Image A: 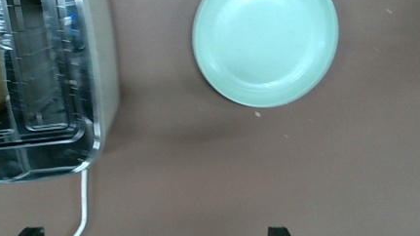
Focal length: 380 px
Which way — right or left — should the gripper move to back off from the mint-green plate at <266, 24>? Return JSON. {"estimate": "left"}
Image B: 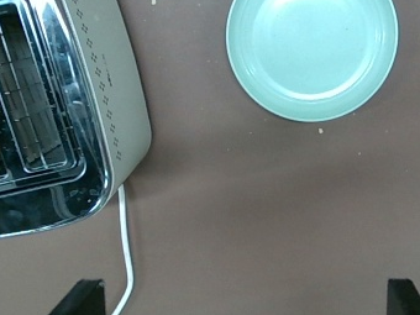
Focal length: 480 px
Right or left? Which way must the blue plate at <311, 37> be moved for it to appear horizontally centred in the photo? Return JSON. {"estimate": "left"}
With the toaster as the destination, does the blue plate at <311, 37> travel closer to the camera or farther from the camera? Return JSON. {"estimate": "closer"}
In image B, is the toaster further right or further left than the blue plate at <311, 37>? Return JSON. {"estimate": "left"}
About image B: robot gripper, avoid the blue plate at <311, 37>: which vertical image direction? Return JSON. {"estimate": "down"}
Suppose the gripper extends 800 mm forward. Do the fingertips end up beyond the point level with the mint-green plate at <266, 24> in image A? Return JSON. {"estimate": true}
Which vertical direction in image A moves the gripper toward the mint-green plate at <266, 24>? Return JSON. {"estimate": "up"}
